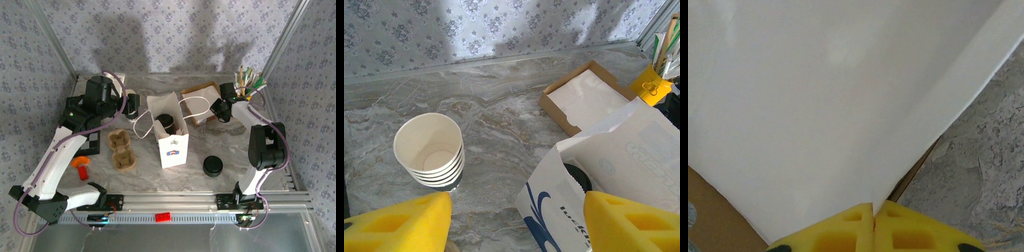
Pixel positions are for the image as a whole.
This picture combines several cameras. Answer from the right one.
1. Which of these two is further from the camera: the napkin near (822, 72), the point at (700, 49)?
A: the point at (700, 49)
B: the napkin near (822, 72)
A: the point at (700, 49)
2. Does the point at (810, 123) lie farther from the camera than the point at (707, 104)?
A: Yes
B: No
B: No
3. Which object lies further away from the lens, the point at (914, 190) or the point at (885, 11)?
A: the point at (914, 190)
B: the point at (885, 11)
A: the point at (914, 190)
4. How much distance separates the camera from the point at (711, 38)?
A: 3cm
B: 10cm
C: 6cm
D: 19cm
D: 19cm
